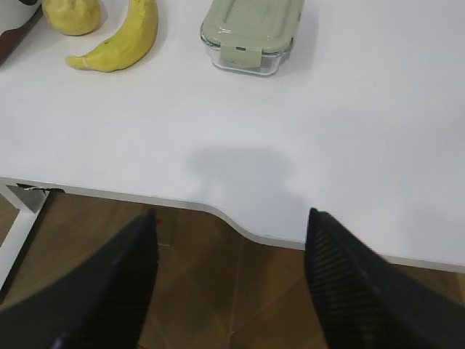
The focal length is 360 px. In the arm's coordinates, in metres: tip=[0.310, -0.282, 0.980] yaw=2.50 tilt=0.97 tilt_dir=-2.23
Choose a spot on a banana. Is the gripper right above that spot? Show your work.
Banana: pixel (118, 52)
Going straight down, the gripper lands at: (222, 318)
Error right in the image ≈ -0.119 m
Error up in the image ≈ 0.284 m
Image right, in the arm's axes = (cos(yaw), sin(yaw)) = (cos(2.50), sin(2.50)) = (-0.801, 0.598)
Image up, in the arm's axes = (-sin(yaw), cos(yaw)) = (-0.598, -0.801)
Move = error right * image right + error up * image up = -0.119 * (-0.801, 0.598) + 0.284 * (-0.598, -0.801) = (-0.075, -0.299) m
Target = tip + move = (0.310, -0.282) + (-0.075, -0.299) = (0.235, -0.581) m
Length of the move = sqrt((-0.075)^2 + (-0.299)^2) = 0.308 m
Lined up (within 0.02 m)? 0.308 >= 0.02, so no
